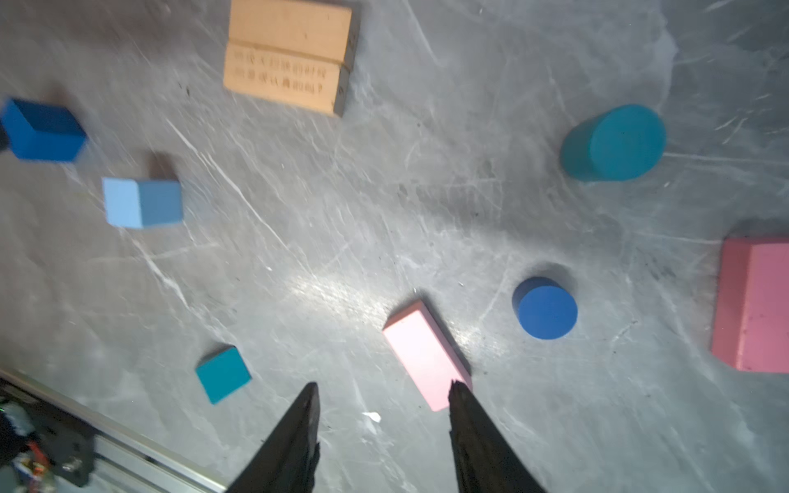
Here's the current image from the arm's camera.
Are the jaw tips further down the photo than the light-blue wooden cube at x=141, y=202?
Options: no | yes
yes
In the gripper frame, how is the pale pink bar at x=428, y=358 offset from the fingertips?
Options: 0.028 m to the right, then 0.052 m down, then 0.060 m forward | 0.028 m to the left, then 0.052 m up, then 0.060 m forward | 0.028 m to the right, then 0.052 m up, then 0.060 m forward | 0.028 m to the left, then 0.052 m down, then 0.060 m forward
0.028 m to the right, then 0.052 m down, then 0.060 m forward
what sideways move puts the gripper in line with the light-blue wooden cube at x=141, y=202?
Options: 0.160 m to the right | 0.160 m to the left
0.160 m to the left
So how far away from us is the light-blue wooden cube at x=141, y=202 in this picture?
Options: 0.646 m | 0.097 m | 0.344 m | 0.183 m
0.183 m
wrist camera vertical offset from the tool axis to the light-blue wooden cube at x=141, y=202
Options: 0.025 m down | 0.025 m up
0.025 m up
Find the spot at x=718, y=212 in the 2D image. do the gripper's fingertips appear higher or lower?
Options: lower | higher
lower
